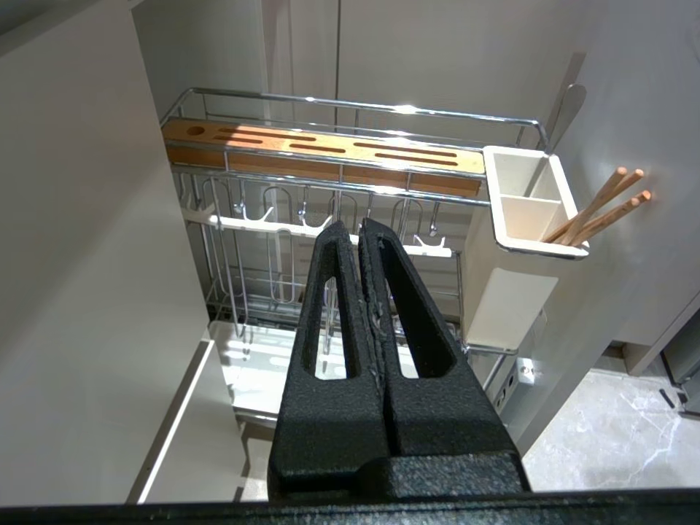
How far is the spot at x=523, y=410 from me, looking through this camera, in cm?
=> Approximately 56 cm.
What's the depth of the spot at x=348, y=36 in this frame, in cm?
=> Approximately 62 cm.
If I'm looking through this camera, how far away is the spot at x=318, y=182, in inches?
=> Approximately 21 in.
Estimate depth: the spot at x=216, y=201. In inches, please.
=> Approximately 21 in.
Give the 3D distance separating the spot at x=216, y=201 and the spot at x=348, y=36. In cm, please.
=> Approximately 29 cm.
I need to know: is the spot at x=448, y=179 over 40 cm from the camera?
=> Yes.
